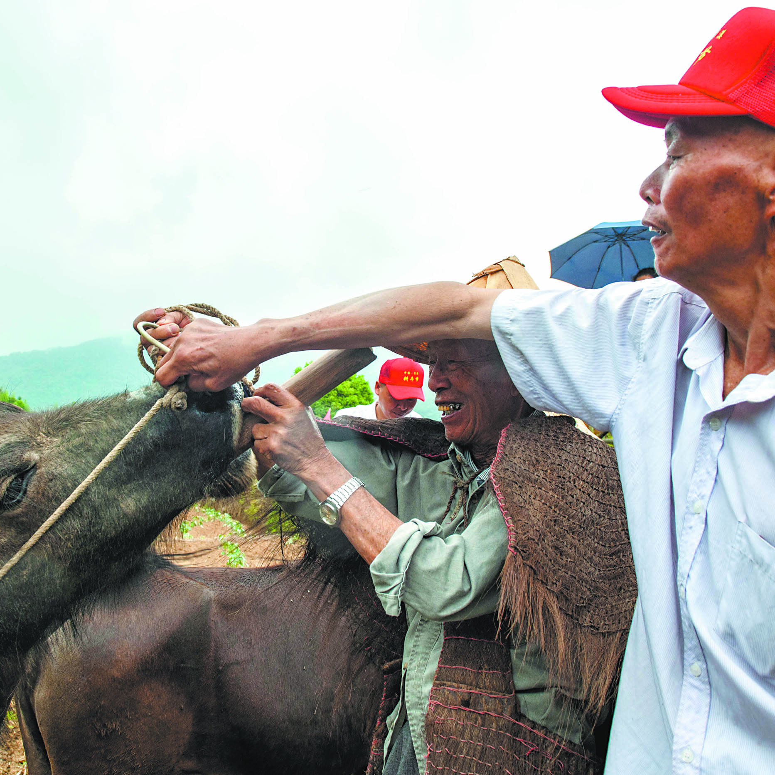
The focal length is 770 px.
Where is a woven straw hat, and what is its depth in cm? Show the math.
Position in the image: (486, 281)
Endpoints: (397, 354), (522, 264)
Span in pixels = sqrt((522 - 397)^2 + (354 - 264)^2) = 154 px
Physical span: about 20.3 cm
Depth = focal length * physical span / span in pixels = 770 * 20.3 / 154 = 101.5 cm
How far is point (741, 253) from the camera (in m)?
0.675
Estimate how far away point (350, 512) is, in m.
0.862
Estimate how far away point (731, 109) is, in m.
0.645
